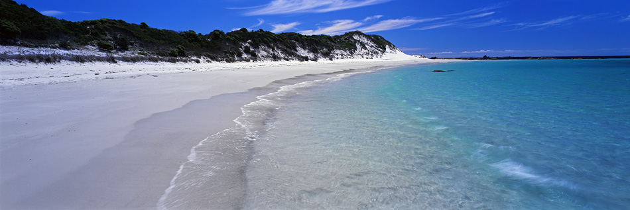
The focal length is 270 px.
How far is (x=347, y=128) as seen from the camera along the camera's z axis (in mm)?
5211

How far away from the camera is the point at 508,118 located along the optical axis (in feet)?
20.7

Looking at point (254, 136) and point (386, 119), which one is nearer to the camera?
point (254, 136)

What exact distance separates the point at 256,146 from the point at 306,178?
4.33 ft

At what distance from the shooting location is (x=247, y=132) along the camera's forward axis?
15.6 ft

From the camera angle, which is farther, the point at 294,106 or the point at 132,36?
the point at 132,36

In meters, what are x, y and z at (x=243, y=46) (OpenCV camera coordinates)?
(-10.05, -8.32, 37.44)

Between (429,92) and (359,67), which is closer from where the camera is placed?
(429,92)

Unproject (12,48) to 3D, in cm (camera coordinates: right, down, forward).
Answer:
(-1871, -353, 1645)

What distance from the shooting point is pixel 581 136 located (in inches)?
193

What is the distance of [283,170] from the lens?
10.7 feet

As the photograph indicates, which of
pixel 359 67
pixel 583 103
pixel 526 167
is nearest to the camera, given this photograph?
pixel 526 167

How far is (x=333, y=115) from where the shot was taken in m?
6.25

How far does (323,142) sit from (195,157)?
1.92 metres

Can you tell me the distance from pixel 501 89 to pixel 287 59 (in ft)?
106

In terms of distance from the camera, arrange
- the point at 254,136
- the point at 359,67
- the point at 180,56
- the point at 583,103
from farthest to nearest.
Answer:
the point at 359,67, the point at 180,56, the point at 583,103, the point at 254,136

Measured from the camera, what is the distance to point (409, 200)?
8.81 ft

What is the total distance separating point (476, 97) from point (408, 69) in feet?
73.5

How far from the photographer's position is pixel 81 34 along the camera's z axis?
2312 cm

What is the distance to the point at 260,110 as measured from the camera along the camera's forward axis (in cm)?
666

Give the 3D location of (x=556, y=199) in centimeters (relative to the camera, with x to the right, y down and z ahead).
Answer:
(255, 99, 281)

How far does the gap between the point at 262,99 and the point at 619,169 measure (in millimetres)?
7518

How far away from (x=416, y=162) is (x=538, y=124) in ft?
13.1
